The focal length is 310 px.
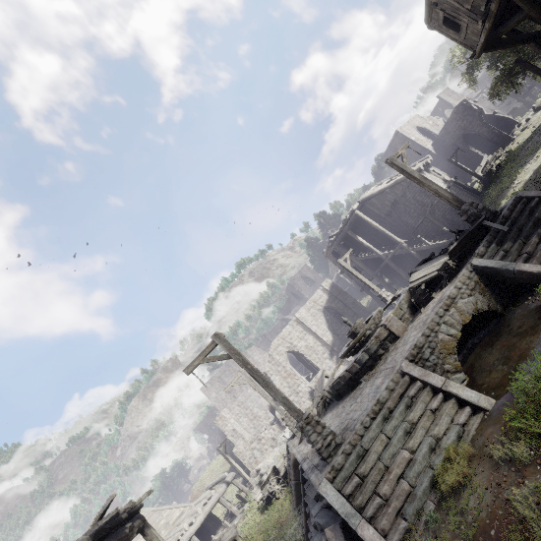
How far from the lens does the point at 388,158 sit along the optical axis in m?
12.9

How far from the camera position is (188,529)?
21.8 metres

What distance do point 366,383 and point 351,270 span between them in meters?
11.3

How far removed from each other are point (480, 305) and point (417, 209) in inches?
832

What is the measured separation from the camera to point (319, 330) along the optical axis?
1393 inches

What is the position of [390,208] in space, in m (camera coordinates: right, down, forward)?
(11.67, -6.04, 29.82)

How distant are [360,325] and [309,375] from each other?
2810 cm

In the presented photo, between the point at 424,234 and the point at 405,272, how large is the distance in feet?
13.0

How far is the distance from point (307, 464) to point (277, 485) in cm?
1220

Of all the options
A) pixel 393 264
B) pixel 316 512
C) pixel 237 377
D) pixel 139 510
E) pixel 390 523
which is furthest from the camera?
pixel 393 264

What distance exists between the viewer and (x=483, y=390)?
758 centimetres

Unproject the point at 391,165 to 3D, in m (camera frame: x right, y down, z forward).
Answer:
(5.15, -4.42, 13.01)

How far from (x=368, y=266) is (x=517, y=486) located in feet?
93.3

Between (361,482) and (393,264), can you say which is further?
(393,264)

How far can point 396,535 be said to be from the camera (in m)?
6.23

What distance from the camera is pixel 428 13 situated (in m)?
14.3

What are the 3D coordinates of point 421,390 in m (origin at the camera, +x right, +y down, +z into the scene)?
(3.92, 3.08, 8.08)

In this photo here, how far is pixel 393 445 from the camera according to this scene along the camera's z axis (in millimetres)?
7455

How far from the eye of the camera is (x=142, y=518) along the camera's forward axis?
41.5 feet

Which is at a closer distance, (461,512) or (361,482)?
(461,512)

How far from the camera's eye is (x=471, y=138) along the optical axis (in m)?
37.4

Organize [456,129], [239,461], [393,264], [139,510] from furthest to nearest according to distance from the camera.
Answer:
[239,461] > [456,129] > [393,264] > [139,510]
